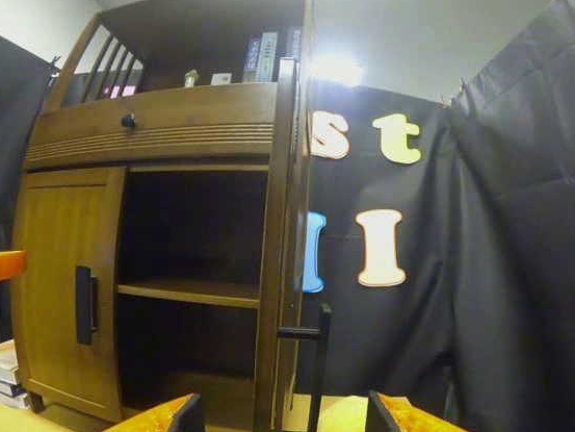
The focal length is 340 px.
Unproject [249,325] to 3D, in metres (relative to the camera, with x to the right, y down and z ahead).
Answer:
(-0.104, 0.330, 0.847)

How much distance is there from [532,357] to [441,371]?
0.391m

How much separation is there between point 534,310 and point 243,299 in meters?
0.717

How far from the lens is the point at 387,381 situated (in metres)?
1.029

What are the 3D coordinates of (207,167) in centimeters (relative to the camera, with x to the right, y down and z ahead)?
(-11.9, -8.5, 48.7)

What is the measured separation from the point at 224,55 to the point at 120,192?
2.143 feet

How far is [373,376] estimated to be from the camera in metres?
1.035

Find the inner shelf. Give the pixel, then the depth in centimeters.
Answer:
(189, 291), 51.4 centimeters

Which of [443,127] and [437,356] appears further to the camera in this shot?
[443,127]

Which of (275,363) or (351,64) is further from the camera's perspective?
(351,64)

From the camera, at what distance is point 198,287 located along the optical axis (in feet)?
1.849

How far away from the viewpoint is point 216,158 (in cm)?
48.6

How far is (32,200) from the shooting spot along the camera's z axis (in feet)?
1.680

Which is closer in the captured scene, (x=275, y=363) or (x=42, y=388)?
(x=275, y=363)

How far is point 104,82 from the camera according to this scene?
2.520 ft

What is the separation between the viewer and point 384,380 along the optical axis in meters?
1.031

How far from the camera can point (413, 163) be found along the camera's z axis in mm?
1213

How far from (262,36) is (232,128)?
0.400m
